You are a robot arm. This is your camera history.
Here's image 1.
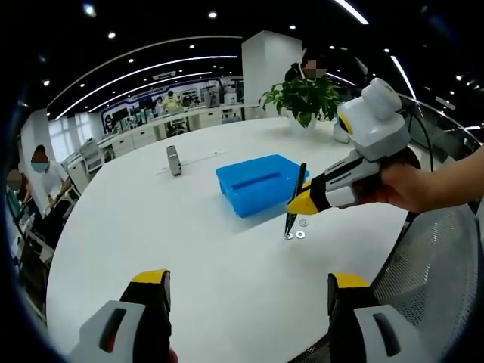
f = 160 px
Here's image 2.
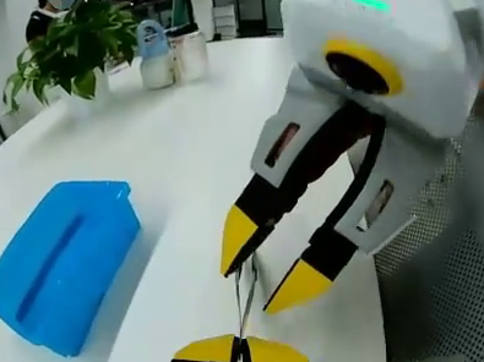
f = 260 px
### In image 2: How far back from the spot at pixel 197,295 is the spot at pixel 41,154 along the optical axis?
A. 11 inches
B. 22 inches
A.

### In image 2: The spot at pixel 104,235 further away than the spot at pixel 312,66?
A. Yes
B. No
A.

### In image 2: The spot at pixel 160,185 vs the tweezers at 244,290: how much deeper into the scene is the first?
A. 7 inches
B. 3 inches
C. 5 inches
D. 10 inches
C.

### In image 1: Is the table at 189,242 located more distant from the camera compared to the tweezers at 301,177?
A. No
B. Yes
B.

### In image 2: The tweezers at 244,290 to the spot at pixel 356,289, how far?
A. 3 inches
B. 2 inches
A.

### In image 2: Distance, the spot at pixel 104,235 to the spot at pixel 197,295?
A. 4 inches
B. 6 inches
A.

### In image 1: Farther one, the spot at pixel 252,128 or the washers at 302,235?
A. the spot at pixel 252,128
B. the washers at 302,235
A.

